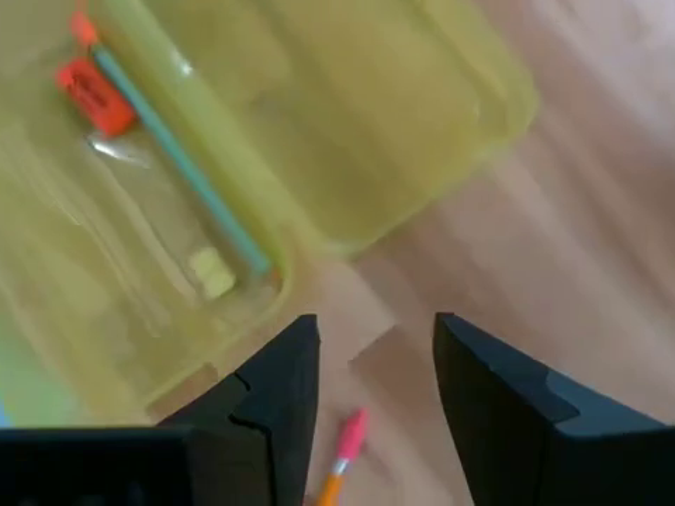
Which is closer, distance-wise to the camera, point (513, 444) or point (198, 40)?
point (513, 444)

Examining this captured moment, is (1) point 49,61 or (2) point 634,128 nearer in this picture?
(2) point 634,128

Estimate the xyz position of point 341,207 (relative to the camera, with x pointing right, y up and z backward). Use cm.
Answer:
(0.2, 2.4, -24.1)

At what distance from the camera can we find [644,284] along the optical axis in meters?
0.225

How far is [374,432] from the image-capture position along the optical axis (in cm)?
22.8

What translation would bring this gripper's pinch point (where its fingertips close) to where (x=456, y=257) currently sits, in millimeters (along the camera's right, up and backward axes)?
(50, 16, -125)

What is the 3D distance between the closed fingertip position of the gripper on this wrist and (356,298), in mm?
127

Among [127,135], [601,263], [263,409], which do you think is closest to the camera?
[263,409]

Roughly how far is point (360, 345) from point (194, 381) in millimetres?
89

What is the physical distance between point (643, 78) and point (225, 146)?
224mm

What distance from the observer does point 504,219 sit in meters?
0.234

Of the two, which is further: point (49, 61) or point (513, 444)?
point (49, 61)

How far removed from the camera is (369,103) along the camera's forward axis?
0.246 meters

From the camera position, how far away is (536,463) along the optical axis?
0.201ft

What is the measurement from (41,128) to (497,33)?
0.856 feet

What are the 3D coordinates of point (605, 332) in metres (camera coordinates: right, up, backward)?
(0.133, -0.039, -0.224)

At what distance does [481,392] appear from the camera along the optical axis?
7.7cm

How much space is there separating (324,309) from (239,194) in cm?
7.7

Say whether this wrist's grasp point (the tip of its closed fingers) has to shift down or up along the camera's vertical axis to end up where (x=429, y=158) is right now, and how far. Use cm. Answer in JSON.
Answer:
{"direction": "up", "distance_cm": 6.9}

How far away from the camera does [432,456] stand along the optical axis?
0.225 metres

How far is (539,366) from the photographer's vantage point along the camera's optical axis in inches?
2.99

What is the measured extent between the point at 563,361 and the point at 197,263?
19.3cm

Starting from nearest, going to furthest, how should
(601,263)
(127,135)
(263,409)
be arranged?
(263,409) < (601,263) < (127,135)

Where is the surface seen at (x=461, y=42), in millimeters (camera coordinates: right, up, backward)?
(67, 114, -246)

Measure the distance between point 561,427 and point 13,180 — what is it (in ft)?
0.984

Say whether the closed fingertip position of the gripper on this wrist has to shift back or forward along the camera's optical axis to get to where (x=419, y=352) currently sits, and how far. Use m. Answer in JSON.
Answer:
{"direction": "forward", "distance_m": 0.121}

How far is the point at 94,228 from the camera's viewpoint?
0.250m
